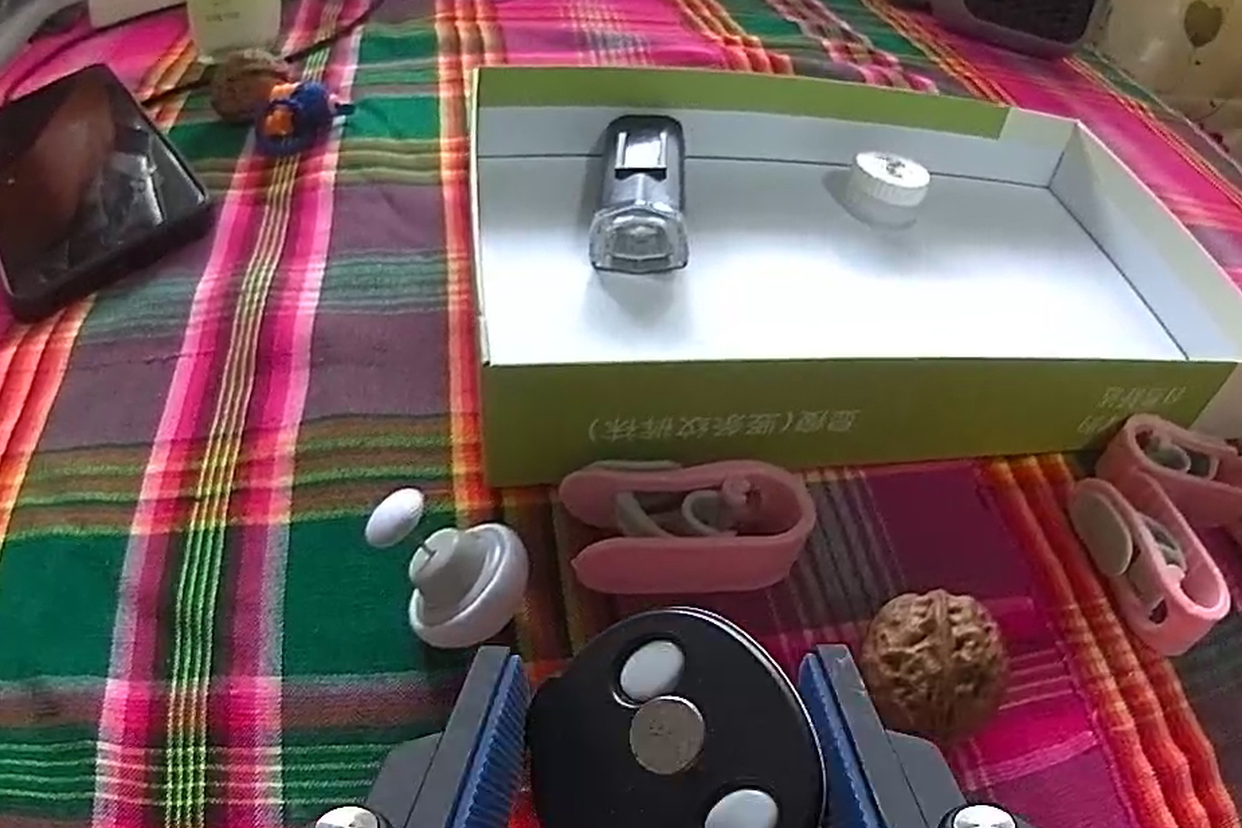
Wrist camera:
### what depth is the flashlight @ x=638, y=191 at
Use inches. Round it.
9 inches

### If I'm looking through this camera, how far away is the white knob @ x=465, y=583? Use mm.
141 millimetres

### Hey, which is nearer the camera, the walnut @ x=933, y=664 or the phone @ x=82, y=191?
the walnut

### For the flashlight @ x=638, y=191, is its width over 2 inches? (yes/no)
no

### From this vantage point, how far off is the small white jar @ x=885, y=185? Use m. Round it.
0.25 metres

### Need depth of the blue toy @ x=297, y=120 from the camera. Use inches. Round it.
10 inches

